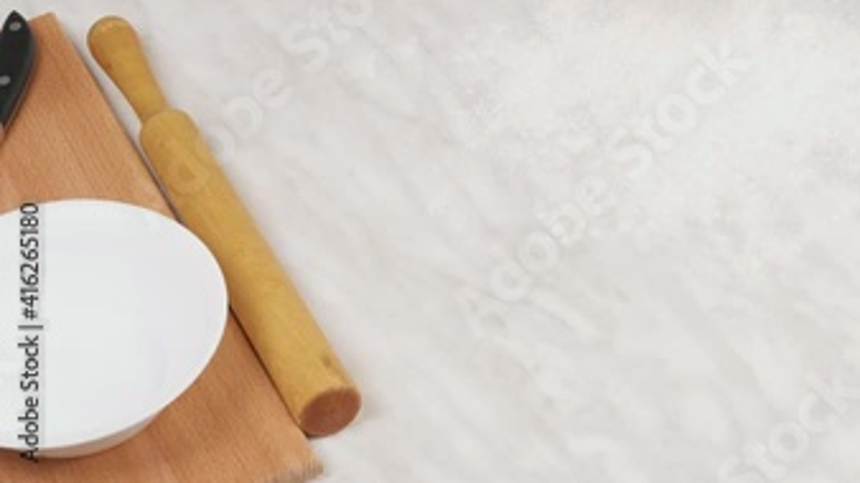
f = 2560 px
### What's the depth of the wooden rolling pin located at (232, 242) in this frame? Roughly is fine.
66 in

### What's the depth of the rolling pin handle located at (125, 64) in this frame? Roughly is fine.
70 in

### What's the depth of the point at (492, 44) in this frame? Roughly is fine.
73 in

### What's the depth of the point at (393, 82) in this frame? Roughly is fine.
72 in

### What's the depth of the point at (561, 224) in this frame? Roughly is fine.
68 in

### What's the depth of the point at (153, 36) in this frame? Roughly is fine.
73 in

